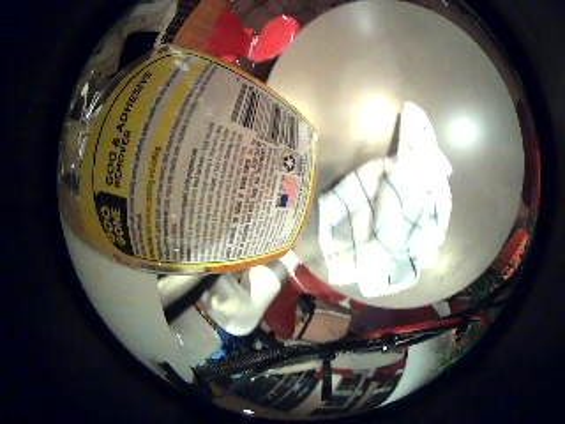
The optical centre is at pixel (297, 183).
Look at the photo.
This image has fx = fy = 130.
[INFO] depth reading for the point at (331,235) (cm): 25.9
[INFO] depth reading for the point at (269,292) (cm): 23.3
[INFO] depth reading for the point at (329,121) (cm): 26.1
